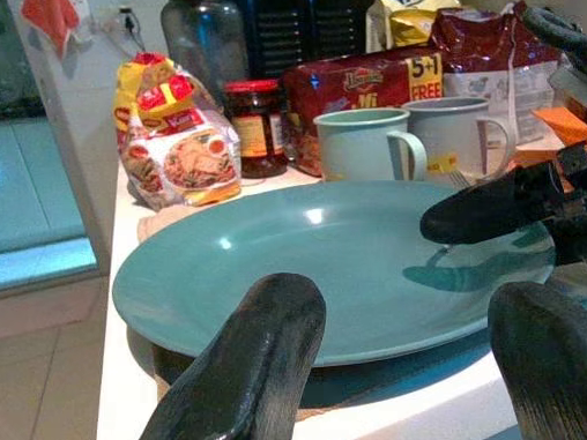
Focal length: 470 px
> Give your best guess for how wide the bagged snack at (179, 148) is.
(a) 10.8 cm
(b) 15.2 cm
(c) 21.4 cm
(a) 10.8 cm
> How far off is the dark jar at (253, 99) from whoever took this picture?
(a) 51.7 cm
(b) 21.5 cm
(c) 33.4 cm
(a) 51.7 cm
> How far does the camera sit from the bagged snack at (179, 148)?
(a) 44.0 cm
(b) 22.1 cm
(a) 44.0 cm
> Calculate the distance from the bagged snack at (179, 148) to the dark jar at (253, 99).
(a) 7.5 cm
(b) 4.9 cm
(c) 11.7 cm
(c) 11.7 cm
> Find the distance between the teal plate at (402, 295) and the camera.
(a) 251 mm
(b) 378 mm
(a) 251 mm
